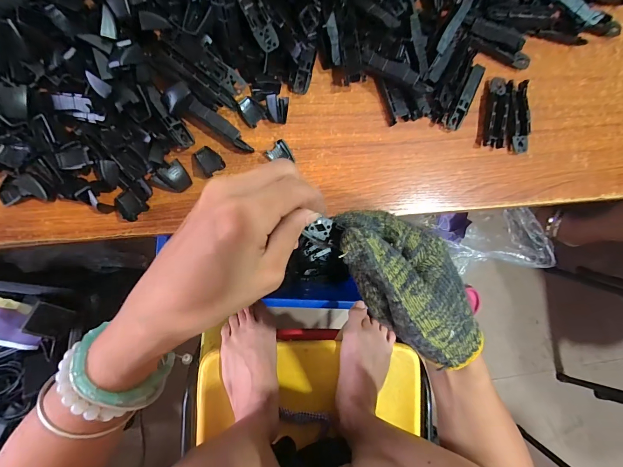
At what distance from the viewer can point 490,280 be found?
36.59 inches

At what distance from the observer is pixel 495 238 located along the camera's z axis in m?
0.781

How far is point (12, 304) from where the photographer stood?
52.4 centimetres

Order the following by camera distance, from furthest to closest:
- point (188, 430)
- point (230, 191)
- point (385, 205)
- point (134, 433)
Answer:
point (134, 433)
point (188, 430)
point (385, 205)
point (230, 191)

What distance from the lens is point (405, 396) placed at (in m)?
0.477

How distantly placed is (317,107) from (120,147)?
6.30 inches

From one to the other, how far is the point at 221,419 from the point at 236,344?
10.4 centimetres

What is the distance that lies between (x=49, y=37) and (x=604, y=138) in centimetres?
47.9

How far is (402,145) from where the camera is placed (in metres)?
0.279

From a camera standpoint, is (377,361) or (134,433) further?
(134,433)

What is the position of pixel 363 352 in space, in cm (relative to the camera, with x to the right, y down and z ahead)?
(7.5, 17.0, 44.2)

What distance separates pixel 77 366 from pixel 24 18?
0.741 ft

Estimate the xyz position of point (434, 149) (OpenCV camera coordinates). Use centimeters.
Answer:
(11.3, -7.7, 28.2)

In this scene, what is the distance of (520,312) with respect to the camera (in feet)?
3.131

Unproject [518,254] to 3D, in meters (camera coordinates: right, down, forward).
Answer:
(0.492, 0.049, 0.730)

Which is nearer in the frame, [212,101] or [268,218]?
[268,218]

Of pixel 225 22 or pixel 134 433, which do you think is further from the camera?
pixel 134 433

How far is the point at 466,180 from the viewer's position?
0.286 m

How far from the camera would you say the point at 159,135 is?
0.775 ft

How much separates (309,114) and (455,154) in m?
0.139

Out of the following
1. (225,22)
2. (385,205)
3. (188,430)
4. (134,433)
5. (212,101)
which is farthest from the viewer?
(134,433)

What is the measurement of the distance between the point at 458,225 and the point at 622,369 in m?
0.786

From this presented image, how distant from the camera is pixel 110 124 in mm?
232
